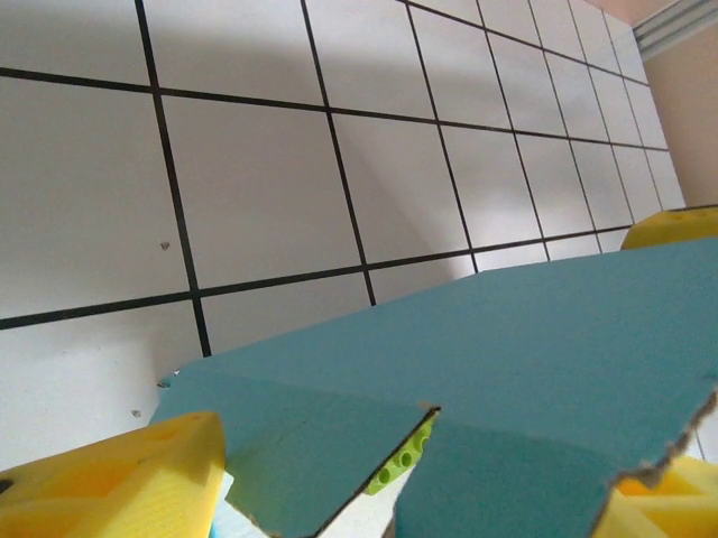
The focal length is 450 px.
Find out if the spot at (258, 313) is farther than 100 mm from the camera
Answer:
Yes
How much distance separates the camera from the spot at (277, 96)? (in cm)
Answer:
25.1 cm
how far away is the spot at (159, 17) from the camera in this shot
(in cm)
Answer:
21.9 cm
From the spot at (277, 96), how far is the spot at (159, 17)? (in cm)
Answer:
6.8 cm
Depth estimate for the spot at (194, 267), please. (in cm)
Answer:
20.4 cm
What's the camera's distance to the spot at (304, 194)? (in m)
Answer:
0.248 m
